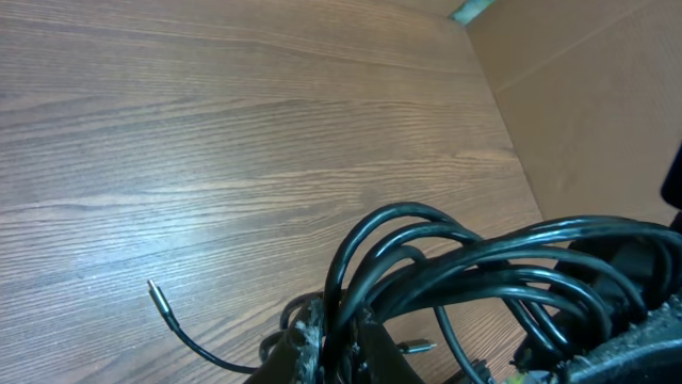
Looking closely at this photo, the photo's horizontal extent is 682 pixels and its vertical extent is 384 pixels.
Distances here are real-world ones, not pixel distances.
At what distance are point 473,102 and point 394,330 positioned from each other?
587 millimetres

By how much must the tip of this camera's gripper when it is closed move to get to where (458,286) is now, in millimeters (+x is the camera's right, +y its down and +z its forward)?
(37, -5, 11)

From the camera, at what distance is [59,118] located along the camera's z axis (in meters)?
0.367

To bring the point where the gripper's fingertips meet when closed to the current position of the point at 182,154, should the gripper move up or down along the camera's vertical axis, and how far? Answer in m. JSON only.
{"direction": "up", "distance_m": 0.081}

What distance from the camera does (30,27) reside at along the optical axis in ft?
1.244

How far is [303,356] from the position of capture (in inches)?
2.46

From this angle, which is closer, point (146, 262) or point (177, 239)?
point (146, 262)

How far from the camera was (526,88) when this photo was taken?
2.750ft

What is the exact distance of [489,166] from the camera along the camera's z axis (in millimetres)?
794

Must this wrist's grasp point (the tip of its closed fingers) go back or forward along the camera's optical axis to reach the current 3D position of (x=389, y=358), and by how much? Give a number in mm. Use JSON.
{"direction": "back", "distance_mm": 34}

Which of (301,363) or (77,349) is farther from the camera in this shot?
(77,349)

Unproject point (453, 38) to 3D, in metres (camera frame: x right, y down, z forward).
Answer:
(0.286, -0.395, 0.887)

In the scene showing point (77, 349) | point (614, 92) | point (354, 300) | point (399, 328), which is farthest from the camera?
point (614, 92)

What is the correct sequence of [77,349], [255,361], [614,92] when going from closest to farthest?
[77,349] → [255,361] → [614,92]

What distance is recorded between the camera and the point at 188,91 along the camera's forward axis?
456 mm

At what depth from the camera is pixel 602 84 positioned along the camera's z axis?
71.6 centimetres

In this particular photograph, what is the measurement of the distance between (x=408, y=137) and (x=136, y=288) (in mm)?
507

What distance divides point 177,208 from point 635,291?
1.348ft

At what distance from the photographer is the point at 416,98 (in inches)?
28.35

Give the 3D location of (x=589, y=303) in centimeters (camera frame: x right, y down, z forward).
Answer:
(8.4, 3.8, 11.6)

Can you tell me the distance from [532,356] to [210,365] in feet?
1.158

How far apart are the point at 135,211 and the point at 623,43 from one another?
35.45 inches

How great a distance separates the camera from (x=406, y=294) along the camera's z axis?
0.332 ft

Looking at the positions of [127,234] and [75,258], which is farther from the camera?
[127,234]

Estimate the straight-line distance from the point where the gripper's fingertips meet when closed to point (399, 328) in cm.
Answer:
46.8

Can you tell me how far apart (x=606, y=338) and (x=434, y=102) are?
2.257 ft

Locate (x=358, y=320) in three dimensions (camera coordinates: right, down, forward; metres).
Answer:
(0.004, 0.029, 0.080)
